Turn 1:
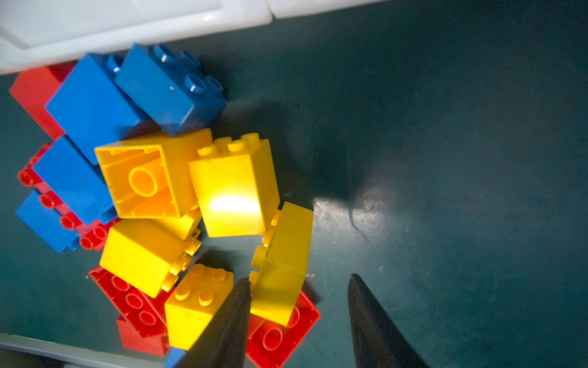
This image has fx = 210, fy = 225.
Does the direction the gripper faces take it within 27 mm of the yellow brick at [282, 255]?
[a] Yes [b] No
a
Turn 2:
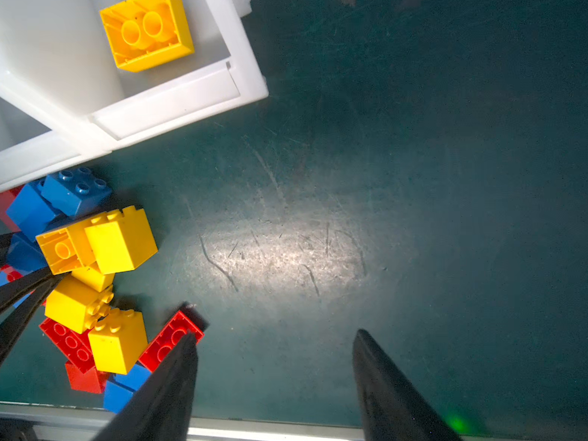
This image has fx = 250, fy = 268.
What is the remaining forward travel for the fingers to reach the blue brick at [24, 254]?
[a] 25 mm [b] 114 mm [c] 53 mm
b
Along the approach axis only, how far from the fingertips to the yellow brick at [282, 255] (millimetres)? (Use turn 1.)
9 mm
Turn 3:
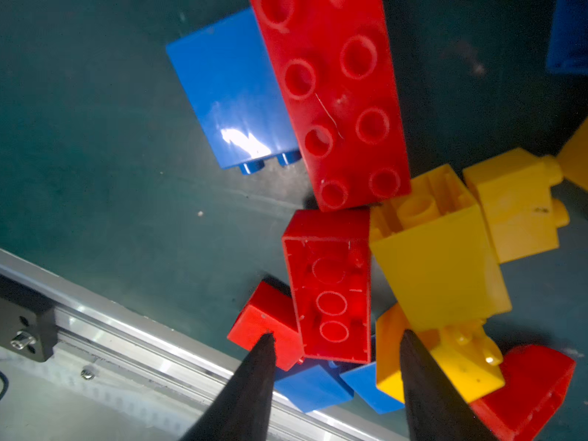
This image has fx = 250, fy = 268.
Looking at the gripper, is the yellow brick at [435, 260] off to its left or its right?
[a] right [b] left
a
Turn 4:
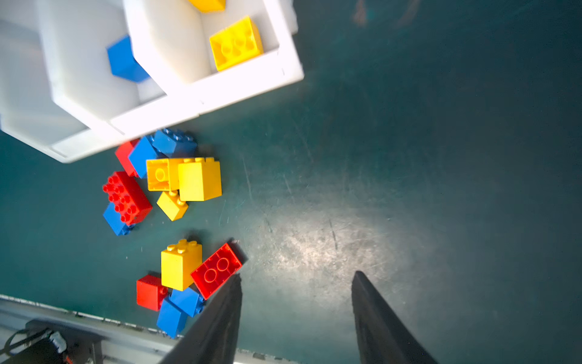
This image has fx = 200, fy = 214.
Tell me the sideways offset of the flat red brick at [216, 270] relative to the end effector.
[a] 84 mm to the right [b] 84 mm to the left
b
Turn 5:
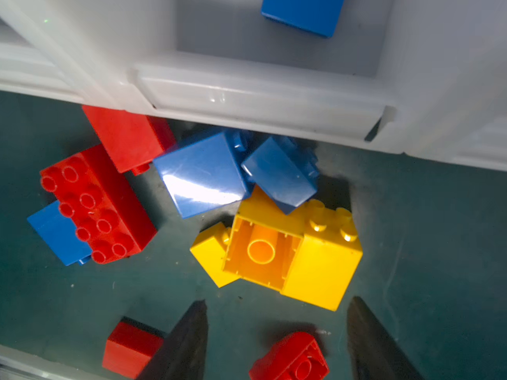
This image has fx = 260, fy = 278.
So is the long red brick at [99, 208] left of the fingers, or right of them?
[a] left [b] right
a
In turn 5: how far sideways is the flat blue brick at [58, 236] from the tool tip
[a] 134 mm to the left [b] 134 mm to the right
a
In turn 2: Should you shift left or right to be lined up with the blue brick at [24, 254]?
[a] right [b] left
b
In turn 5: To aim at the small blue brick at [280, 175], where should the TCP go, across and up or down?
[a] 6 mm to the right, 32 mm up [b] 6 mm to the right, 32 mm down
a
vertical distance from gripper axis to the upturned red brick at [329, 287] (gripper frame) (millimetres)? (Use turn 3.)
18 mm up
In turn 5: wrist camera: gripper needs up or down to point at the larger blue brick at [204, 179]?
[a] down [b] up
b
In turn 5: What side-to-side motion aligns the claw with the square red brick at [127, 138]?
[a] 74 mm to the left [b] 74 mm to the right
a
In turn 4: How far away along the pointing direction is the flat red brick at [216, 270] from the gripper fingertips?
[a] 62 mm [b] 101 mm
b
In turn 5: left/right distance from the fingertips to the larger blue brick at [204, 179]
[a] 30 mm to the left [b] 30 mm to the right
a
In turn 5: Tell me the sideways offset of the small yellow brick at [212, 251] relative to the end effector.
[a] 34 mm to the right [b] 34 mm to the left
b
